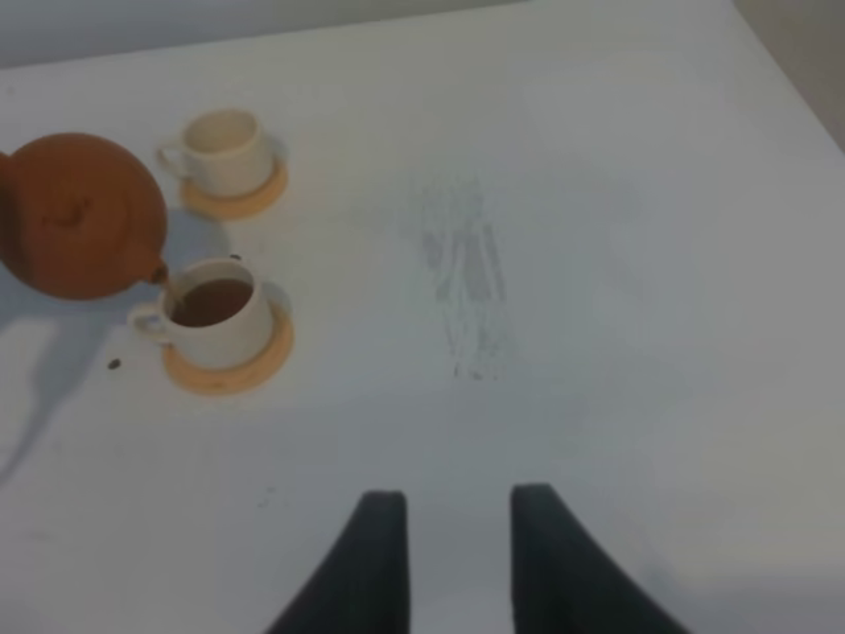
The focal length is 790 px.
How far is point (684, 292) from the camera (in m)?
0.441
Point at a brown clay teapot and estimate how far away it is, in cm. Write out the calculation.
Pixel: (83, 211)
Endpoints: (83, 135), (83, 299)
Size in pixels = 299 - 135 = 164 px
Actual size ≈ 7.3 cm
Distance = focal length · actual size / size in pixels = 790 · 7.3 / 164 = 35.2 cm
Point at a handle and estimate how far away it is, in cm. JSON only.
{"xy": [145, 313], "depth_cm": 42.6}
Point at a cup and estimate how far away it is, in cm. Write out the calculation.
Pixel: (225, 151)
Endpoints: (193, 121), (247, 193)
Size in pixels = √((247 - 193)² + (193 - 121)²) = 90 px
Actual size ≈ 5.6 cm
Distance = focal length · actual size / size in pixels = 790 · 5.6 / 90 = 49.2 cm
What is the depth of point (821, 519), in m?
0.100
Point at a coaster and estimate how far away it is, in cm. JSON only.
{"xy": [244, 377], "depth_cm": 42.2}
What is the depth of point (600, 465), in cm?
37.5
